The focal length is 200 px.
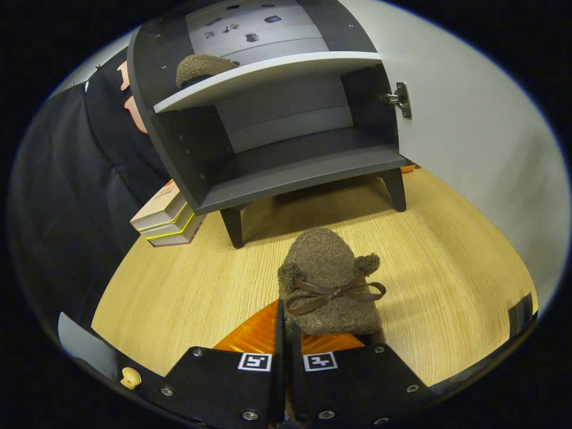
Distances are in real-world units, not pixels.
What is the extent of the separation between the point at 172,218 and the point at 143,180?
0.613 meters

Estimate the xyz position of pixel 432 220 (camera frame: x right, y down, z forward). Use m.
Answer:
(0.242, 0.008, 0.257)

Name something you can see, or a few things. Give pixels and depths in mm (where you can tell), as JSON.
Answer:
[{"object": "wooden table", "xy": [453, 286]}, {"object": "brown fuzzy shoe", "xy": [328, 280], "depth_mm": 123}, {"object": "metal hinge", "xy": [398, 98], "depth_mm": 166}, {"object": "dark shoe cabinet", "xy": [280, 119], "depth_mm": 447}]

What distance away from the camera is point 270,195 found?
0.845 ft

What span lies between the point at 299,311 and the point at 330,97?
1.729 ft

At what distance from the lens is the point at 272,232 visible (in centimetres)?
34.9

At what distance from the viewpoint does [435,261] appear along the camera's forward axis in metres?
0.196

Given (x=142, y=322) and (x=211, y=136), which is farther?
(x=211, y=136)

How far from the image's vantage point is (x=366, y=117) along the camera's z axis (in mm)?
340

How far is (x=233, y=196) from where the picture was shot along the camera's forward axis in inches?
10.30

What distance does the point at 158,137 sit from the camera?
0.625ft

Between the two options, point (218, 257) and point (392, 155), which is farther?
point (218, 257)

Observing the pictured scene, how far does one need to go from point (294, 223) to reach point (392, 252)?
7.13 inches

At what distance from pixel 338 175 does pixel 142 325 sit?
43.3 cm

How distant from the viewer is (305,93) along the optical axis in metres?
0.402

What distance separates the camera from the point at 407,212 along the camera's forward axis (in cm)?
29.2

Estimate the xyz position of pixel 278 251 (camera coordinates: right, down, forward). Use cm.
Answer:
(-1.2, 6.8, 30.5)
